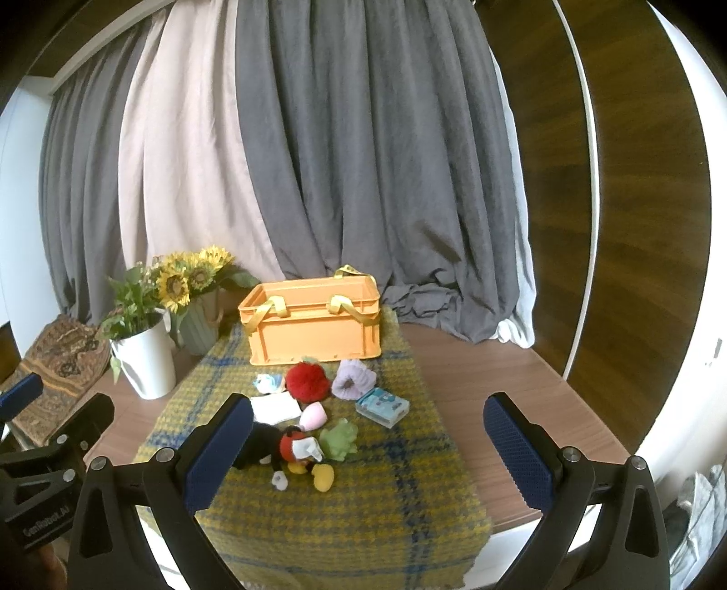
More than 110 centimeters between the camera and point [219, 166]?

no

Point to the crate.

[314, 325]

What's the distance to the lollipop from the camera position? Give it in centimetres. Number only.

no lollipop visible

